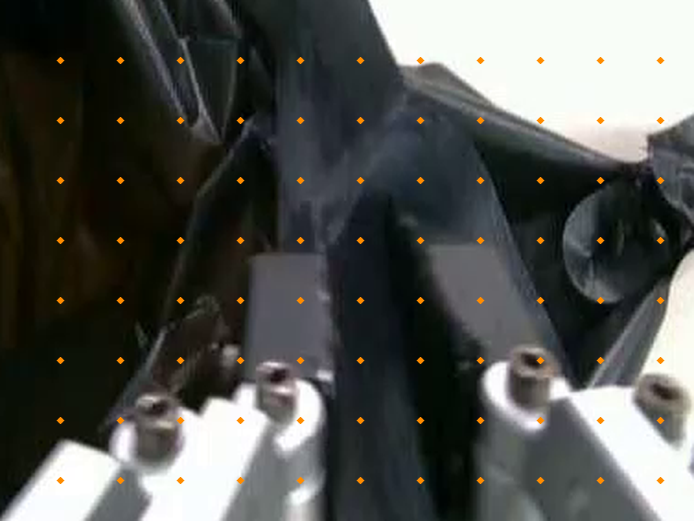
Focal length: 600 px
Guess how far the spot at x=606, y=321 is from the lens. approximately 375 millimetres
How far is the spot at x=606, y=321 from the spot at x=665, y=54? approximately 146 millimetres
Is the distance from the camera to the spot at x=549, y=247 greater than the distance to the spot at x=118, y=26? yes
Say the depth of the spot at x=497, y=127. approximately 397 millimetres
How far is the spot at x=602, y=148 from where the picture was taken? approximately 419 millimetres
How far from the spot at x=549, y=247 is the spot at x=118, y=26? approximately 313 millimetres
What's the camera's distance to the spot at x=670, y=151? approximately 374 millimetres
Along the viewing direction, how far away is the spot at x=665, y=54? approximately 412 millimetres
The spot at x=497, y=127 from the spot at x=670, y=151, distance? approximately 100 millimetres
